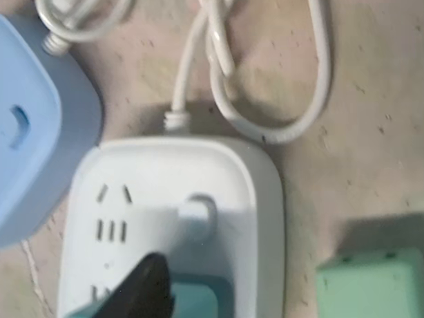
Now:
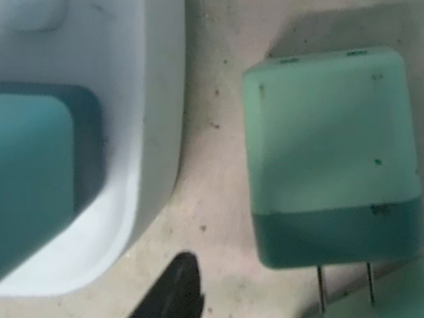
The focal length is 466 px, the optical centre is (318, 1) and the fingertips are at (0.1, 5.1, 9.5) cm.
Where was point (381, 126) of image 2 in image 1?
[401, 313]
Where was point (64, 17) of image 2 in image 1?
[214, 233]
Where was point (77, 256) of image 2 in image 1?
out of view
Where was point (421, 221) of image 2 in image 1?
out of view
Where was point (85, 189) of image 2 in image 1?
out of view
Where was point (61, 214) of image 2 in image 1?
out of view
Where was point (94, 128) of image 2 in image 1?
[228, 306]
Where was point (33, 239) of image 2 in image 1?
out of view
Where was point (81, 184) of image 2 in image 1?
out of view
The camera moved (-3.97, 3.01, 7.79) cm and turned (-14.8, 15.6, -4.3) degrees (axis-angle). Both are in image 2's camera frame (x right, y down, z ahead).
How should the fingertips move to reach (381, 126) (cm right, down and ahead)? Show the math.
Match in image 1: (401, 313)
Lens distortion: small
Corrected for the turn = (401, 313) rotated by (14.8, -15.6, 4.3) degrees = (254, 160)
Parallax in x = 254 − 381 = -127 px
Pixels from centre = 254 − 318 = -64 px
Depth = (focal length × move right − pixels from centre × move ahead) / parallax = (466 × (-3.97) − (-64) × 7.79) / (-127) = (-1850.02 − (-498.56)) / (-127) = -1351.46 / (-127) = 10.6 cm
Right of the camera = (x − centre x) × depth / focal length = (381 − 318) × 10.6 / 466 = 1.4 cm
Down from the camera = (y − centre y) × depth / focal length = (126 − 1) × 10.6 / 466 = 2.8 cm
Offset = (right, down, depth) − fingertips = (1.4, 2.8, 10.6) − (0.1, 5.1, 9.5) = (1.3, -2.3, 1.1) cm
Between the fingers? no
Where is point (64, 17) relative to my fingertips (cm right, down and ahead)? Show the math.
Match in image 1: (214, 233)
Lens distortion: small, but non-square pixels can throw off triangulation
Depth by eye ≈ 11.0 cm
Right of the camera = (x − centre x) × depth / focal length = (64 − 318) × 11.0 / 466 = -6.0 cm
Down from the camera = (y − centre y) × depth / focal length = (17 − 1) × 11.0 / 466 = 0.4 cm
Offset = (right, down, depth) − fingertips = (-6.0, 0.4, 11.0) − (0.1, 5.1, 9.5) = (-6.1, -4.7, 1.5) cm
Between the fingers? no
